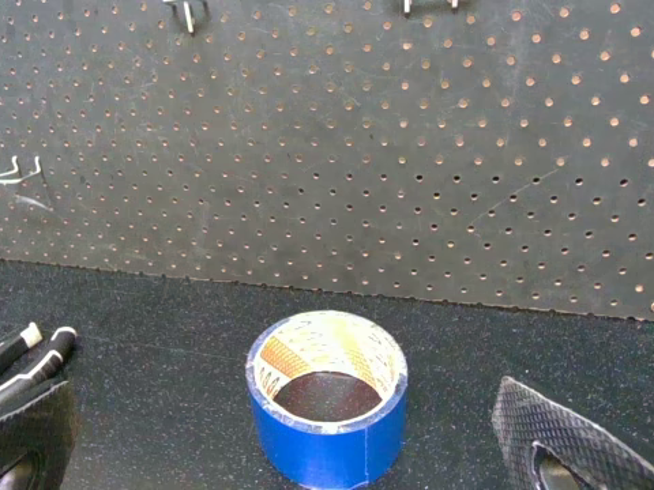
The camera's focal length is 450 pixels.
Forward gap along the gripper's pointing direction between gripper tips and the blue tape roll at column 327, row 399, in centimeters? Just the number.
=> 13.7
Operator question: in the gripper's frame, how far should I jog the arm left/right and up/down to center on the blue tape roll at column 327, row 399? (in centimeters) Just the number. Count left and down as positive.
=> -2.4, 15.0
